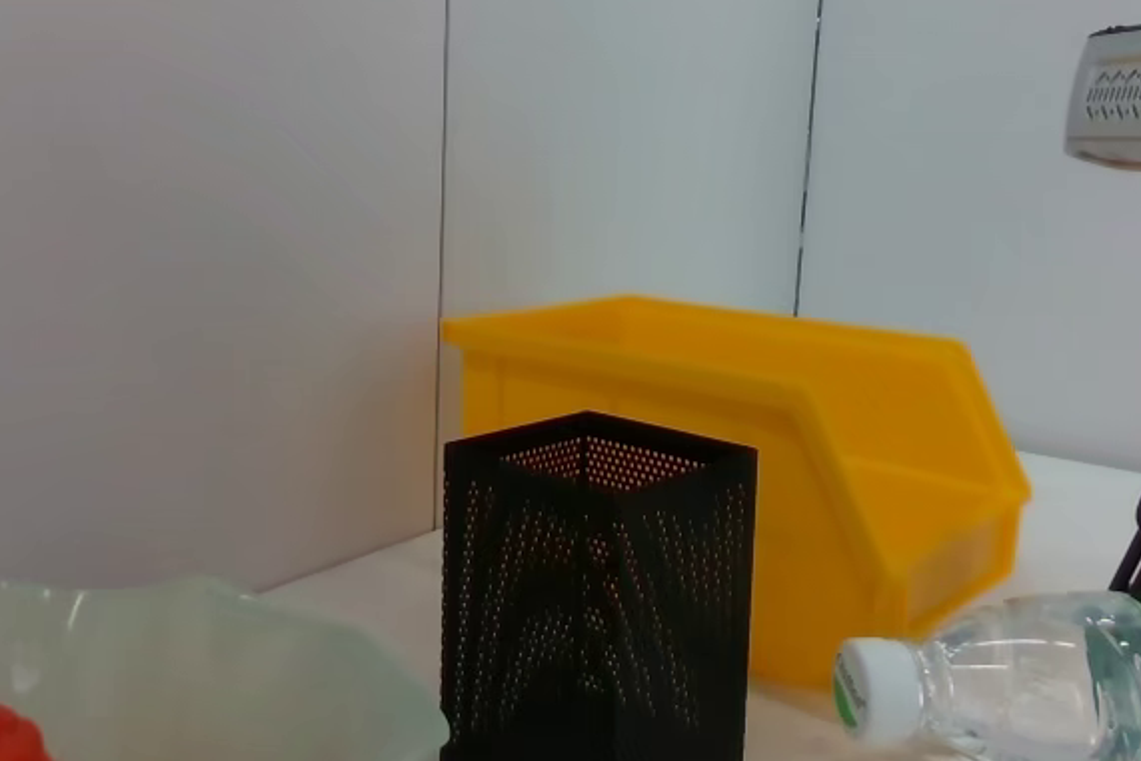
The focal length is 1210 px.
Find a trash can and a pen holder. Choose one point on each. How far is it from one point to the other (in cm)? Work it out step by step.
Trash can: at (764, 418), depth ≈ 44.0 cm
Pen holder: at (598, 628), depth ≈ 33.9 cm
Difference in the image plane ≈ 8.4 cm
Depth difference = 44.0 − 33.9 = 10.1 cm
Total distance = √(difference in the image plane² + depth difference²) = √(8.4² + 10.1²) = 13.1 cm
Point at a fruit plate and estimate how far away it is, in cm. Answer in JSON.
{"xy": [246, 658], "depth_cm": 37.9}
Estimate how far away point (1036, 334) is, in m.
0.813
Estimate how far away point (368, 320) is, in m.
0.564
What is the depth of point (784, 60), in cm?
84.9
